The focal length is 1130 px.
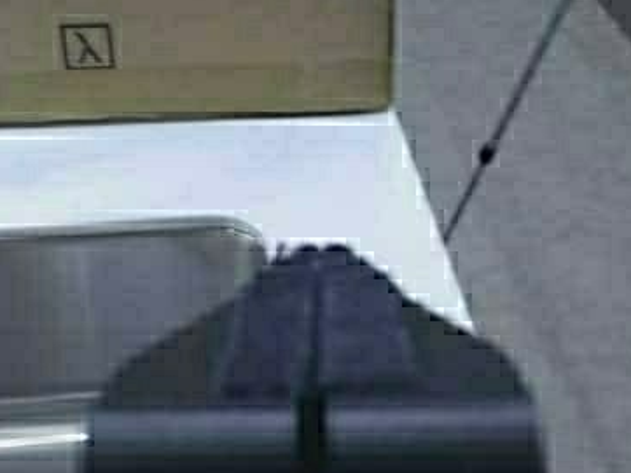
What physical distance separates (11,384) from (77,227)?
0.150 metres

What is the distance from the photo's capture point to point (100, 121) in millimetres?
943

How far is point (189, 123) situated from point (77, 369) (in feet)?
0.732

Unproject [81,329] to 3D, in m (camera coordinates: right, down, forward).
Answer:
(-0.179, 0.071, 0.864)

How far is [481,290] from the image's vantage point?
6.687 feet

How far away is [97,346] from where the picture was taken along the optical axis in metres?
0.873

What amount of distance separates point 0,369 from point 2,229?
4.78 inches

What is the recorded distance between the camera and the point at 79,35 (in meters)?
0.902

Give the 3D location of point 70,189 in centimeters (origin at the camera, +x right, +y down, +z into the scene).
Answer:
(-18.7, -3.6, 86.1)

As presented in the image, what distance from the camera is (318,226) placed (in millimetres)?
821

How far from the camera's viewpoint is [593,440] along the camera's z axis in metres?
1.733

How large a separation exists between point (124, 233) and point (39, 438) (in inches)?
7.65

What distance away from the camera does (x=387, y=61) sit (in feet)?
3.104

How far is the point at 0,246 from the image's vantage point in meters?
0.822

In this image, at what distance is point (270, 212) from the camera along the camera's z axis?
0.836 metres

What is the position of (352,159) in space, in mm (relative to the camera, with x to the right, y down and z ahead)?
(29, -62, 893)

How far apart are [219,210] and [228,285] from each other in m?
0.059

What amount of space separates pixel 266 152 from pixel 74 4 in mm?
192
